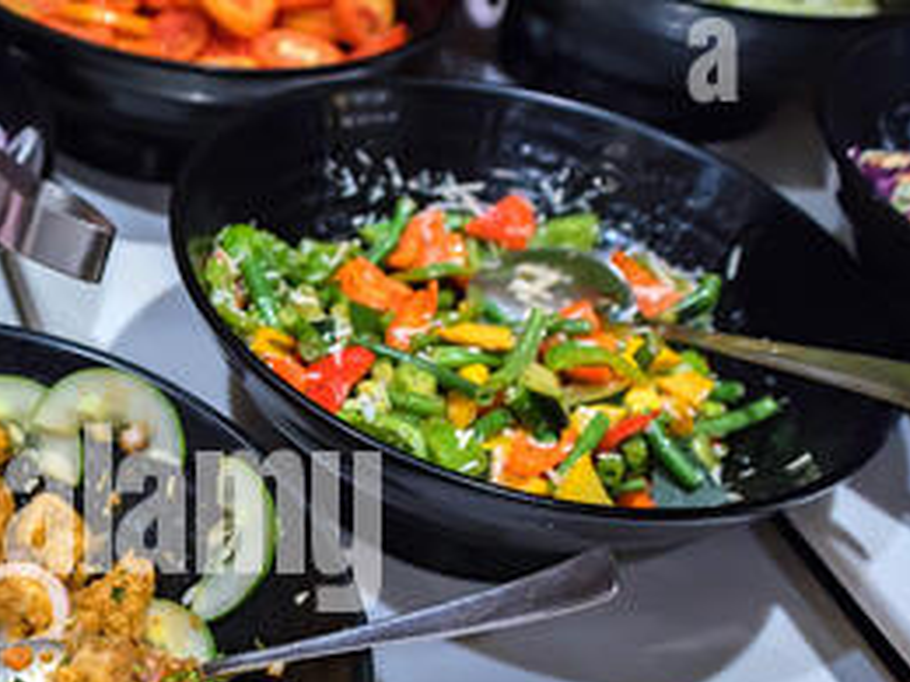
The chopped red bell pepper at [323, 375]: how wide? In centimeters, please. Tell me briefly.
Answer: About 2.2 centimetres across.
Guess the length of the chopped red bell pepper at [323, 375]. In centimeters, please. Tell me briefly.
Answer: Somewhere around 3.7 centimetres.
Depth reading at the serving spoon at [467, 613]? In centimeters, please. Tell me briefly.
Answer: Somewhere near 62.0 centimetres.
